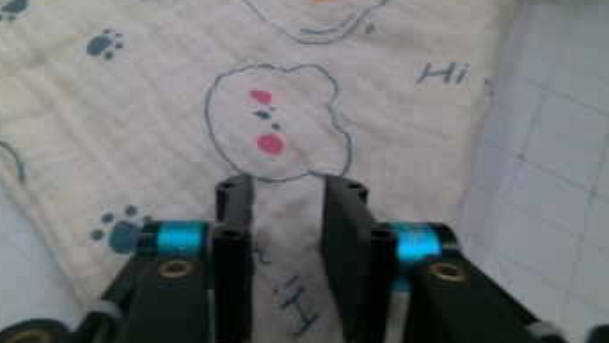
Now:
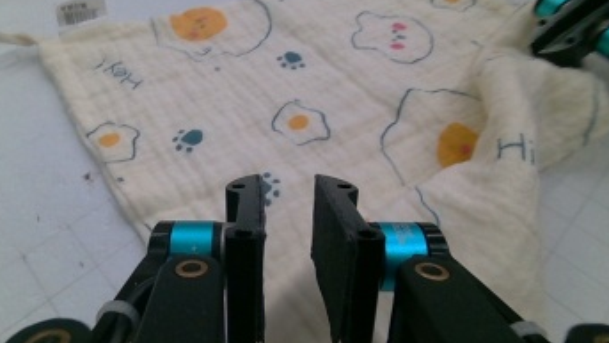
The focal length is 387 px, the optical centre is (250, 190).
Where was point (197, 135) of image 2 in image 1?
[21, 3]
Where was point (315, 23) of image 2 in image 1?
out of view
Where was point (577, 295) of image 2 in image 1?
[436, 95]
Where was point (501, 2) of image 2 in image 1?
out of view
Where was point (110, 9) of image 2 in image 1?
out of view
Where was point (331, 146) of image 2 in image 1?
out of view
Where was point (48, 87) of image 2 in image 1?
out of view
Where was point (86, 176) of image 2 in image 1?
out of view
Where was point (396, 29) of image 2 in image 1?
out of view
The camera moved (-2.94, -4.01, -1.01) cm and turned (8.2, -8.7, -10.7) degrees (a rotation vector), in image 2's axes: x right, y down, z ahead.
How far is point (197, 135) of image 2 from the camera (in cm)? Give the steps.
Match in image 1: (21, 3)
Lens distortion: small
Corrected for the turn = (21, 3) rotated by (-8.2, 8.7, 10.7) degrees = (133, 48)
Disparity in y = 48 - 135 = -87 px
Pixels from centre = 48 - 190 = -142 px
Depth = (focal length * move down - pixels from centre * move ahead) / disparity = (387 * (-4.01) - (-142) * (-1.01)) / (-87) = (-1551.87 - 143.42) / (-87) = -1695.29 / (-87) = 19.5 cm
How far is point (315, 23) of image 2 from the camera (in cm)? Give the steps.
Match in image 1: out of view, so can't triangulate
Depth: about 25.3 cm
